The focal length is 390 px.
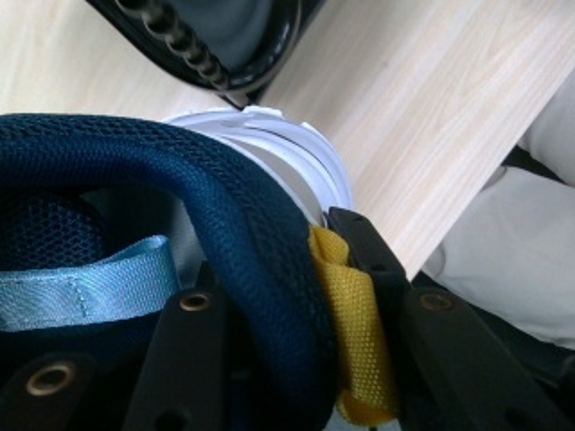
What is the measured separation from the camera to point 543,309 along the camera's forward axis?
0.501 meters

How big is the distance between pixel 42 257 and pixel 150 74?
1.203 ft

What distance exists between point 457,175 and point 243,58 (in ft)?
0.803

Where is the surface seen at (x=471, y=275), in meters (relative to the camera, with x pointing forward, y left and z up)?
(0.517, -0.234, -0.077)

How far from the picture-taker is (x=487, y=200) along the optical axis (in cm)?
51.3

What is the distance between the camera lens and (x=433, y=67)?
396 mm

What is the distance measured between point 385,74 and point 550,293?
0.336 metres

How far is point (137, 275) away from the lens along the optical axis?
0.098m

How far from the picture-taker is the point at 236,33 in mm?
298

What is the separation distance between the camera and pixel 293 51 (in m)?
0.399

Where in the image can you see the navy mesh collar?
(236, 207)

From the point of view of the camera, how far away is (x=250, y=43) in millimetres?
303

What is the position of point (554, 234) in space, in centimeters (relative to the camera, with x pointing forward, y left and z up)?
(49.8, -32.3, -2.3)

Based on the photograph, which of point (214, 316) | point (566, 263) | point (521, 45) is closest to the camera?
point (214, 316)

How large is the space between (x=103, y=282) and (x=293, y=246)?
50 millimetres

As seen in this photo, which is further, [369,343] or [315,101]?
[315,101]

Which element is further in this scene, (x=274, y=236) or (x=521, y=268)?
(x=521, y=268)

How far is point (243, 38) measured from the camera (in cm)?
30.1
